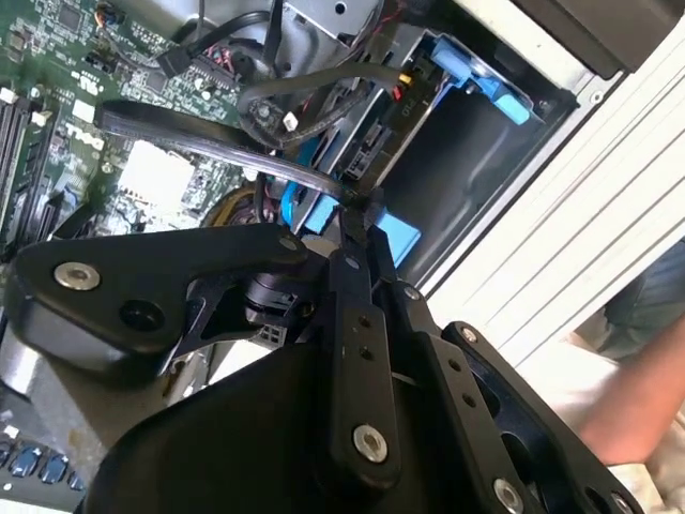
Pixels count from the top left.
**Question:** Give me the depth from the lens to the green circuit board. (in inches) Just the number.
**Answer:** 10.8

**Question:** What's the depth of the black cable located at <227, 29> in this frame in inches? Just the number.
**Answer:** 10.5

